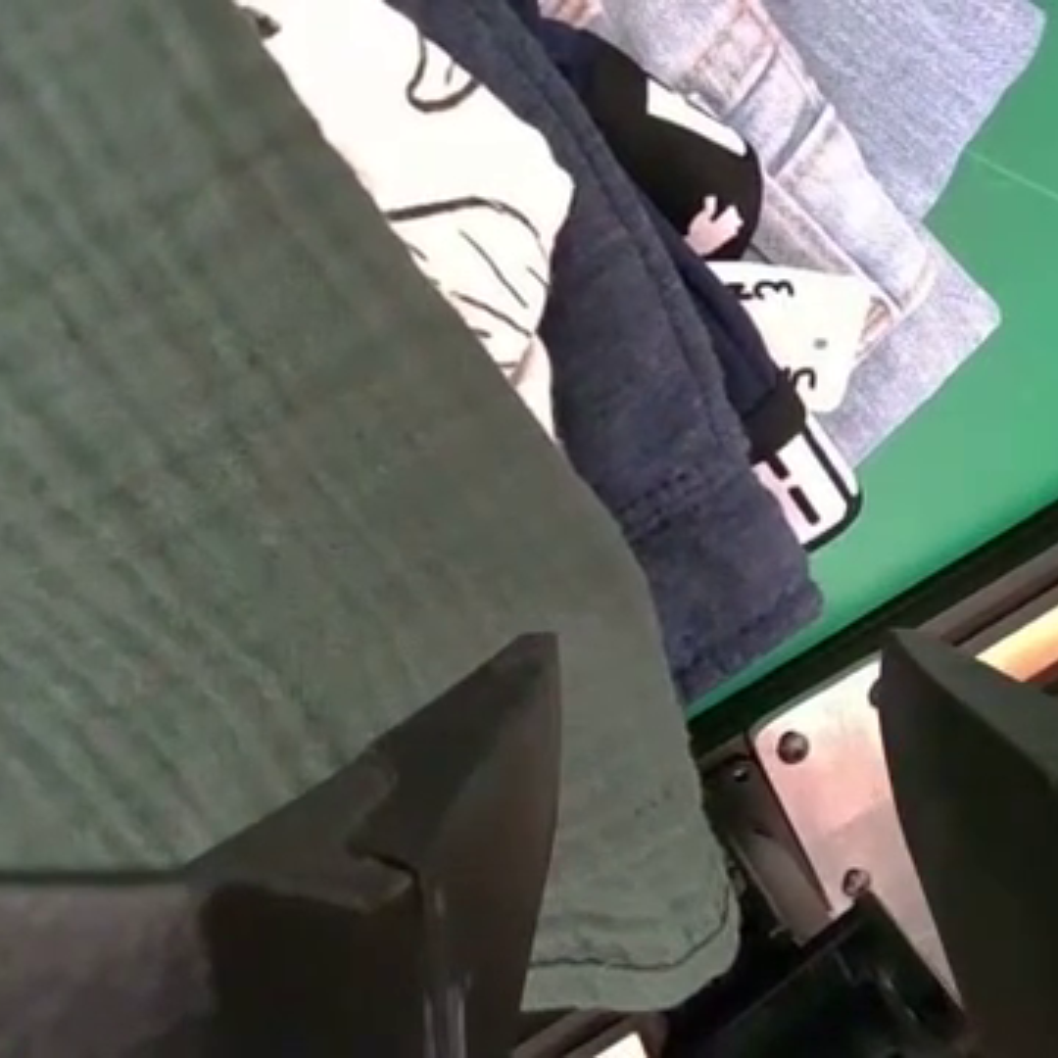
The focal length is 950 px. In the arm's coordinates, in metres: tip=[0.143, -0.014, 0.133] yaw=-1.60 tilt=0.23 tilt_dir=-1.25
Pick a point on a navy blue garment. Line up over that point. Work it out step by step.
Navy blue garment: pixel (665, 442)
Going straight down, the gripper lands at: (613, 538)
Error right in the picture: about 0.010 m
Error up in the picture: about 0.016 m
Picture right, in the arm's axes = (cos(yaw), sin(yaw)) = (cos(-1.60), sin(-1.60)) = (-0.029, -1.000)
Picture up, in the arm's axes = (-sin(yaw), cos(yaw)) = (1.000, -0.029)
Move = error right * picture right + error up * picture up = 0.010 * (-0.029, -1.000) + 0.016 * (1.000, -0.029) = (0.016, -0.010) m
Goal = tip + move = (0.143, -0.014) + (0.016, -0.010) = (0.159, -0.024) m
Distance to move = sqrt(0.016^2 + (-0.010)^2) = 0.019 m
Lined up before the move (within 0.02 m)? 0.019 < 0.02, so yes
